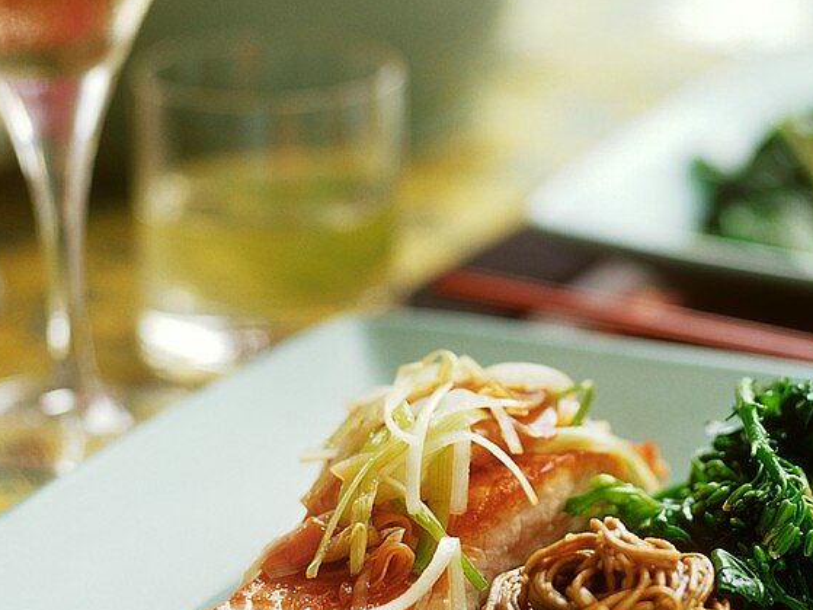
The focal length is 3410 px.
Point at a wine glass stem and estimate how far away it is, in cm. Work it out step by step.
Position in the image: (60, 203)
Edge pixels: (53, 80), (76, 403)
Apparent size = √((76 − 53)² + (403 − 80)²) = 324 px
Physical size ≈ 9.8 cm
Distance = focal length × physical size / apparent size = 3410 × 9.8 / 324 = 103.1 cm
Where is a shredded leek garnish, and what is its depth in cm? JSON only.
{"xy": [431, 478], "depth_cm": 89.0}
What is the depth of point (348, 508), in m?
0.88
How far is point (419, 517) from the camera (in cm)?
87.3
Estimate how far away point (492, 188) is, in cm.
132.3
